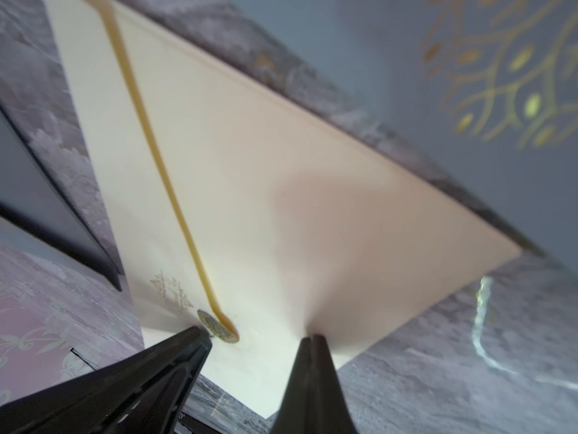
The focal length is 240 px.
Looking at this photo, what's the depth of the blue-grey envelope at (526, 131)? 3.5 cm from the camera.
Looking at this photo, what's the depth of the surface at (177, 361)? 13.0 cm from the camera.
Looking at this photo, what's the depth of the surface at (262, 287)? 9.1 cm from the camera.
Looking at this photo, what's the depth of the surface at (140, 273)? 13.6 cm from the camera.
Looking at this photo, what's the depth of the surface at (103, 386)? 11.4 cm from the camera.
Looking at this photo, what's the depth of the surface at (179, 281)? 12.0 cm from the camera.
How much larger is the depth of the surface at (66, 256) than that of the surface at (219, 215)? Looks like 7.6 cm.
